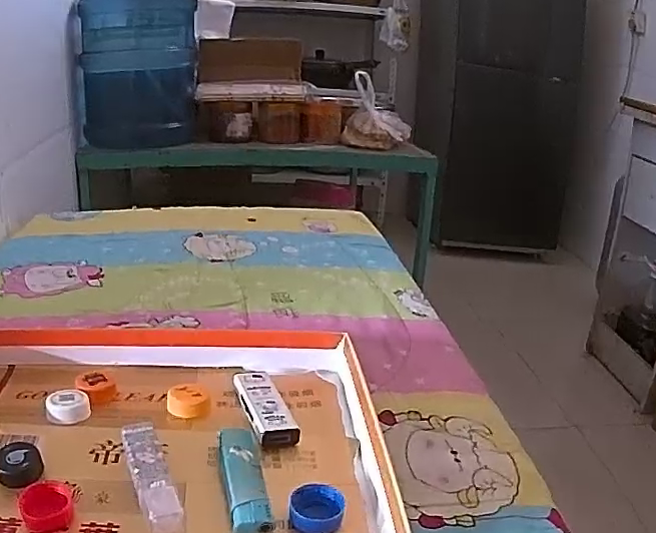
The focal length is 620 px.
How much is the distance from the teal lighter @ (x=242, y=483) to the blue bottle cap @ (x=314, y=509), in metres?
Best guess: 0.043 m.
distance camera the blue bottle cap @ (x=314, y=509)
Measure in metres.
0.320 m from the camera.
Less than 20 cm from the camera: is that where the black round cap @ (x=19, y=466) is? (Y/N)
N.
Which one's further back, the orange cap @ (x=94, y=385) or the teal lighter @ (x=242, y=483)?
Farther: the orange cap
